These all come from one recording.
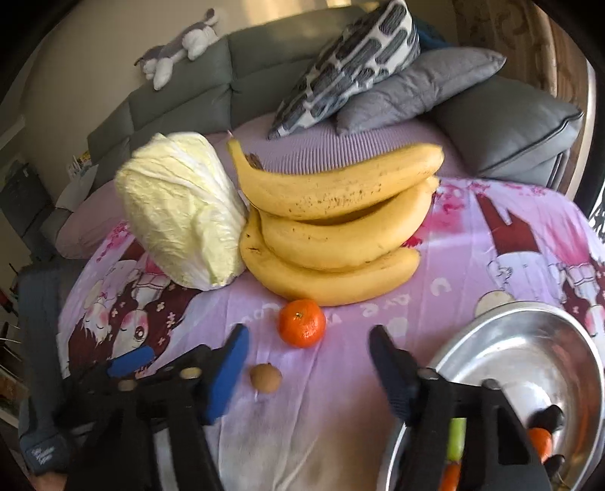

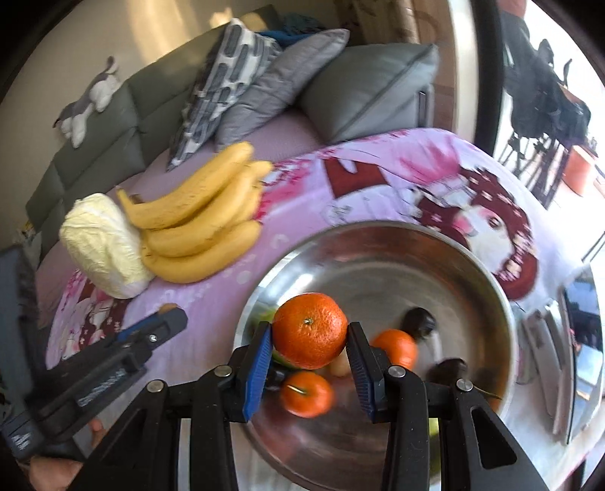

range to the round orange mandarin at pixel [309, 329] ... 0.11 m.
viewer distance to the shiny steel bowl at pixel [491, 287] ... 0.15 m.
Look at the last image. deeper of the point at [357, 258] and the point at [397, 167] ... The point at [397, 167].
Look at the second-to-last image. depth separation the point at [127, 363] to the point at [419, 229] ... 0.08 m.
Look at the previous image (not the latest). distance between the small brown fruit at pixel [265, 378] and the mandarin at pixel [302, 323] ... 0.05 m.
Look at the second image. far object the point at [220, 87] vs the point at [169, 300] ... The point at [220, 87].
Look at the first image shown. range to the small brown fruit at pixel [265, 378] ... 0.16 m.
